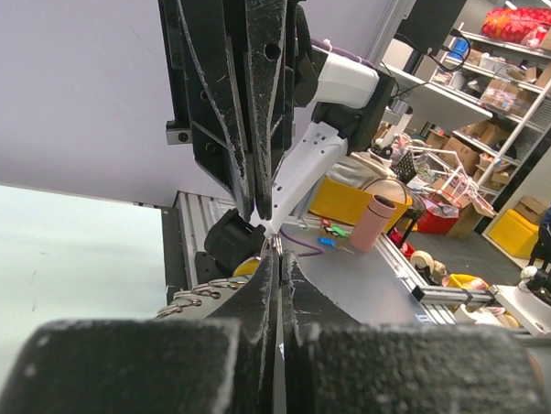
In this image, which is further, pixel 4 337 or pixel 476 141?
pixel 476 141

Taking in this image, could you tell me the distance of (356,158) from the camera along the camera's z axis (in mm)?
908

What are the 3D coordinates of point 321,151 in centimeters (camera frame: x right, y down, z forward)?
(6.7, -7.9, 51.3)

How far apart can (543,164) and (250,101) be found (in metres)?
4.762

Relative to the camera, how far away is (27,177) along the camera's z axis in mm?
691

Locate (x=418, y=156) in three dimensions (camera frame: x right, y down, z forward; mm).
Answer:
(1752, -620, 4324)

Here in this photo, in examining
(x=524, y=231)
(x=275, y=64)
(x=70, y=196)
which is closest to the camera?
(x=275, y=64)

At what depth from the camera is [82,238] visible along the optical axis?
0.581 m

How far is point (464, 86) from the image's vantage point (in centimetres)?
452.1

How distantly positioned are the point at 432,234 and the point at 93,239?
3.693 meters

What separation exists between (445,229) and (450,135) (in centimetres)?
144.9

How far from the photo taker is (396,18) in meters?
0.718

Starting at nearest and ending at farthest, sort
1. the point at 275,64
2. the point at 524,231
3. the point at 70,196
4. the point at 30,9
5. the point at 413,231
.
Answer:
the point at 275,64
the point at 30,9
the point at 70,196
the point at 413,231
the point at 524,231

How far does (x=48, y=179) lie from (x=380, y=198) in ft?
2.385

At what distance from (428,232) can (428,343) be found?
402.9 cm

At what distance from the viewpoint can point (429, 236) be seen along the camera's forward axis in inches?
143.74

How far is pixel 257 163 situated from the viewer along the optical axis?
159 mm

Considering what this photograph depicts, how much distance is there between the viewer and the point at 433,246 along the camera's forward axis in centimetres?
344.6

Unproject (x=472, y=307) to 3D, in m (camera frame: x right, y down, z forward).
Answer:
(0.485, 0.246, 0.858)

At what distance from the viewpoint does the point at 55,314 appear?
452 mm

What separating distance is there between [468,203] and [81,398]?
4344 millimetres

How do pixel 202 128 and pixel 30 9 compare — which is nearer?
pixel 202 128

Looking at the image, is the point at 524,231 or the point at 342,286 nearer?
the point at 342,286
